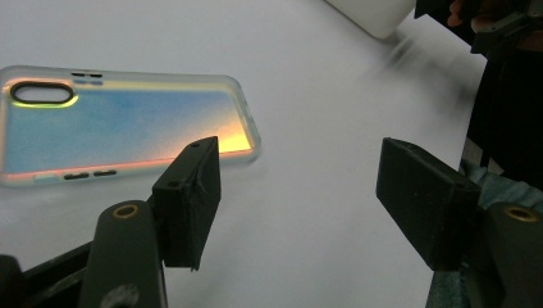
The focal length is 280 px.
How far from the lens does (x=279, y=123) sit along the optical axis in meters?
0.229

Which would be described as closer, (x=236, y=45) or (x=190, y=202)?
(x=190, y=202)

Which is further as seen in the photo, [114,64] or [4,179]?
[114,64]

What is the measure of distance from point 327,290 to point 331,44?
0.266 meters

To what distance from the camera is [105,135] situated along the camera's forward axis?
17.0 cm

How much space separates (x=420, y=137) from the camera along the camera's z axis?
0.953ft

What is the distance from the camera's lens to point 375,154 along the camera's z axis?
25.1 cm

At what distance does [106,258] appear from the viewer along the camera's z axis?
0.056 meters

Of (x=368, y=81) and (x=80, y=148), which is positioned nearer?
(x=80, y=148)

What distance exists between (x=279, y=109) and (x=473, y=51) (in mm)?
189

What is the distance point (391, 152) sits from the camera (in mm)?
99

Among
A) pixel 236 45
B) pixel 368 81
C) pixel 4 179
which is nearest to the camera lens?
pixel 4 179

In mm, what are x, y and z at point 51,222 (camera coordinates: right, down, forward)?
(-109, 34, 137)

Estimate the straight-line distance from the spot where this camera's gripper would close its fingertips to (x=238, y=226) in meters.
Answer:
0.078

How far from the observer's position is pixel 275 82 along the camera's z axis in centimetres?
25.5

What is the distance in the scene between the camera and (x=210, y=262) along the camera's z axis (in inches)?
6.03

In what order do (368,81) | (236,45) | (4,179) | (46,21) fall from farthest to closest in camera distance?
1. (368,81)
2. (236,45)
3. (46,21)
4. (4,179)

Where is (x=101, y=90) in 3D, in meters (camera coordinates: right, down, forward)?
(-0.114, -0.043, 0.186)

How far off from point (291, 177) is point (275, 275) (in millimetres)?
69

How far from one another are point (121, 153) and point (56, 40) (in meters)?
0.102

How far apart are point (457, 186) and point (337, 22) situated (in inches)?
13.41

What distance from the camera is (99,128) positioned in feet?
0.561

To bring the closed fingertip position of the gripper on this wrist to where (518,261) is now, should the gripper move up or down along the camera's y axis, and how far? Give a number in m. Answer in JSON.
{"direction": "down", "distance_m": 0.019}

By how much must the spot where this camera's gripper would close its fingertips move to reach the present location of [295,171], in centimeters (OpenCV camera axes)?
(0.8, 1.1, 9.7)

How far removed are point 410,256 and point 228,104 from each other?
179 mm

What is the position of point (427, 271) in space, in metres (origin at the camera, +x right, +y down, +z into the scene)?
(0.114, 0.086, 0.203)

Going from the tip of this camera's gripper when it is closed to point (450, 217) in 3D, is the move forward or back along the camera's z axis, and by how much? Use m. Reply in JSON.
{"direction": "back", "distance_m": 0.039}
